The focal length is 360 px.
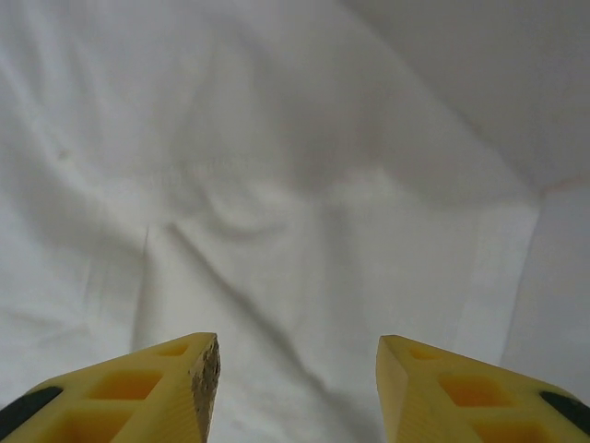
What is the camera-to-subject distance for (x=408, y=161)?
0.135 meters

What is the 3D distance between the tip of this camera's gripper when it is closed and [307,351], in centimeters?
7.0

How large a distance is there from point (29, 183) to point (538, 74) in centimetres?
21.2

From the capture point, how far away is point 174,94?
5.69 inches

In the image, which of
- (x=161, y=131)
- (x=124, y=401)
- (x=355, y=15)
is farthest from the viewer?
(x=161, y=131)

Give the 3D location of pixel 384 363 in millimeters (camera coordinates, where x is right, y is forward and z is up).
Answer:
(22, 87, -34)

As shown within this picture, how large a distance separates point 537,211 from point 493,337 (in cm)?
5.2

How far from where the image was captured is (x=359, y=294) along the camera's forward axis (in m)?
0.150

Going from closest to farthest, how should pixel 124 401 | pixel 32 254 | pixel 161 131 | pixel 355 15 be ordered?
pixel 124 401, pixel 355 15, pixel 161 131, pixel 32 254

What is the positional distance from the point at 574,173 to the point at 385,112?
7.0cm

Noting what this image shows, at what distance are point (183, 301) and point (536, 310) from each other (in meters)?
0.146

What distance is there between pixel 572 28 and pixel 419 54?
48 millimetres

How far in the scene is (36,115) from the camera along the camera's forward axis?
0.157 meters

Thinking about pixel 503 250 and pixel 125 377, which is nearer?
pixel 125 377

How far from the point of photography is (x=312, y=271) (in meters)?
0.151

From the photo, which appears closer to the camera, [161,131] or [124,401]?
[124,401]

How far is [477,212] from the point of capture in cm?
13.5

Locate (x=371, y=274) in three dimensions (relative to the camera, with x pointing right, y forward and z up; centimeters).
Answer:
(3.2, 14.7, -2.2)

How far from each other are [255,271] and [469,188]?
0.091 meters

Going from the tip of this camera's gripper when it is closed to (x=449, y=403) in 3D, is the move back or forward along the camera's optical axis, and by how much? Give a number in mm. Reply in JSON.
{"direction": "back", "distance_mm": 33}

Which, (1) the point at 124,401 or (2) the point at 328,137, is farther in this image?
(2) the point at 328,137

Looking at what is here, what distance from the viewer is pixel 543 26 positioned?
11.8 centimetres

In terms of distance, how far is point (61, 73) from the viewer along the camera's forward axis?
0.151 m

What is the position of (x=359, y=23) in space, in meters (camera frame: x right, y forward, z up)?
(0.023, 0.128, 0.070)

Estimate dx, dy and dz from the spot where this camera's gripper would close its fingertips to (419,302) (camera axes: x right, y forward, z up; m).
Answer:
(0.050, 0.052, 0.001)

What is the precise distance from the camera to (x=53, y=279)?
0.572 ft

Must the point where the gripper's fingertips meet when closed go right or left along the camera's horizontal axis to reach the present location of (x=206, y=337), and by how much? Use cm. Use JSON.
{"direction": "left", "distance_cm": 2.2}
